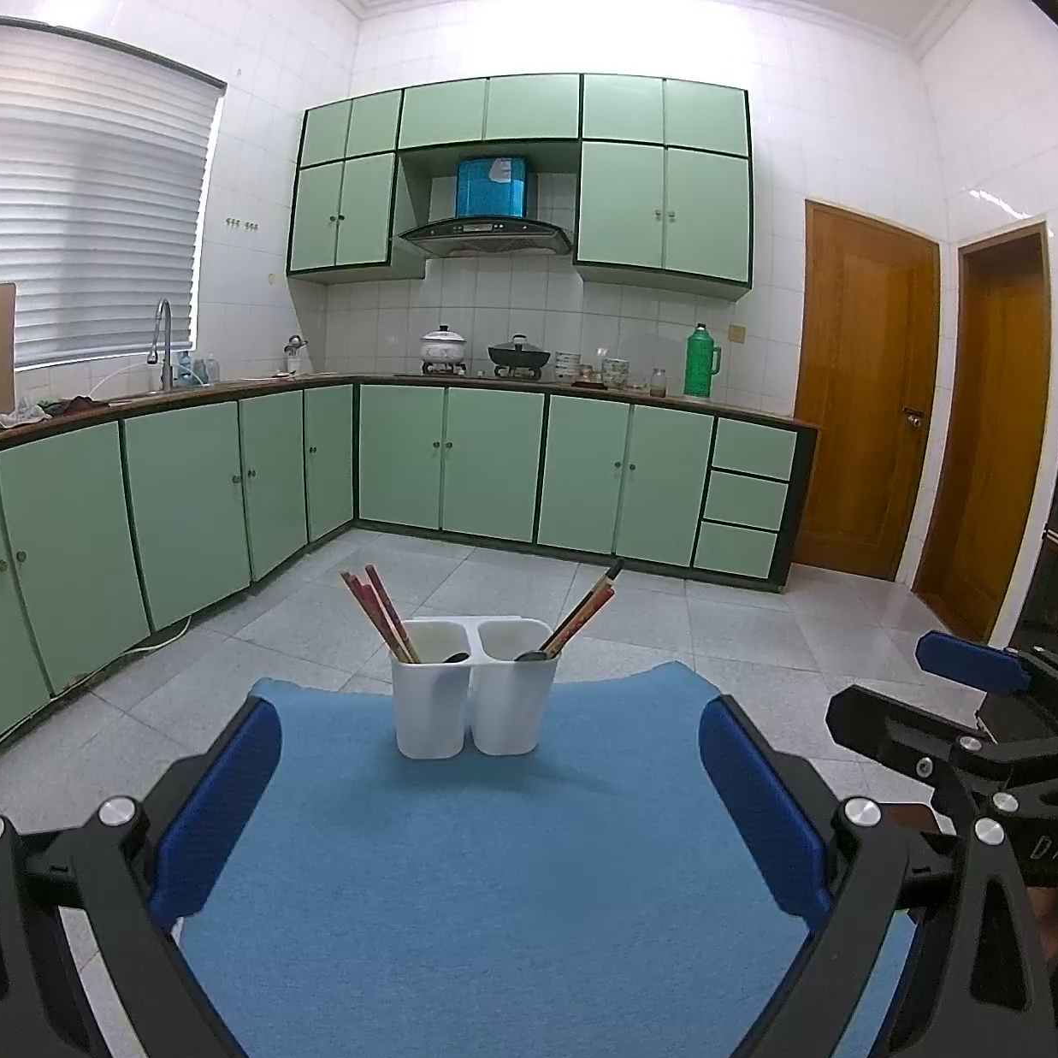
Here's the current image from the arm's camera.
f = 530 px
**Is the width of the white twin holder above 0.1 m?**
yes

